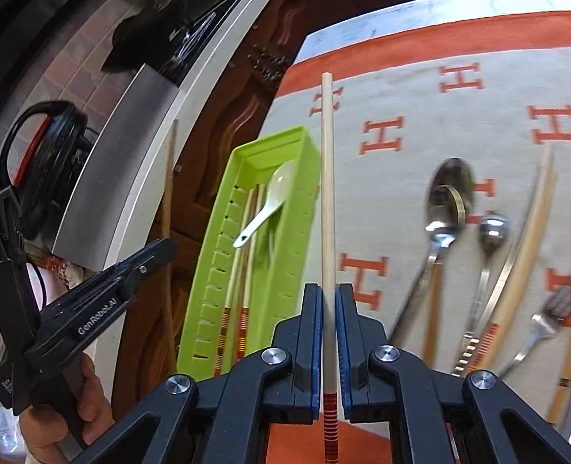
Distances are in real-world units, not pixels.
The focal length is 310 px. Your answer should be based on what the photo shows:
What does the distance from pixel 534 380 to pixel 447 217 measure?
5.52 inches

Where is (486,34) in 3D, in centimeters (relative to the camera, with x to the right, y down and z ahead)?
(22.7, -23.1, 24.8)

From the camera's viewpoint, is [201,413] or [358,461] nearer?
[201,413]

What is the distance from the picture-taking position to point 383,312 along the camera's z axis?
0.23 metres

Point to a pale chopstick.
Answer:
(327, 175)

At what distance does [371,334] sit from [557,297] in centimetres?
16.4

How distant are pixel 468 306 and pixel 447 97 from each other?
206mm

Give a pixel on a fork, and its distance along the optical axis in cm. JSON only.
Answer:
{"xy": [552, 316], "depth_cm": 14.3}

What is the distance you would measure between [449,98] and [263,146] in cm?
21.9

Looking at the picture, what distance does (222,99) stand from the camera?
1.773 ft

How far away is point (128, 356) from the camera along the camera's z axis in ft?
1.36

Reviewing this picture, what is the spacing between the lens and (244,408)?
0.211 ft

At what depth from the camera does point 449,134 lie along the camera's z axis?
24.6 cm

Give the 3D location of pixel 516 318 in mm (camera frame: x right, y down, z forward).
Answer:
(154, 62, 162)

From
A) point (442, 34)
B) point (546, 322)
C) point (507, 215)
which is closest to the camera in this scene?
point (546, 322)

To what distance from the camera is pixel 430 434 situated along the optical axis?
5.1 cm

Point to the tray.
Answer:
(296, 155)

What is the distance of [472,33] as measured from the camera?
263mm

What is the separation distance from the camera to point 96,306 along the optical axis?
0.15m

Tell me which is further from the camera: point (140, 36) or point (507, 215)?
point (140, 36)
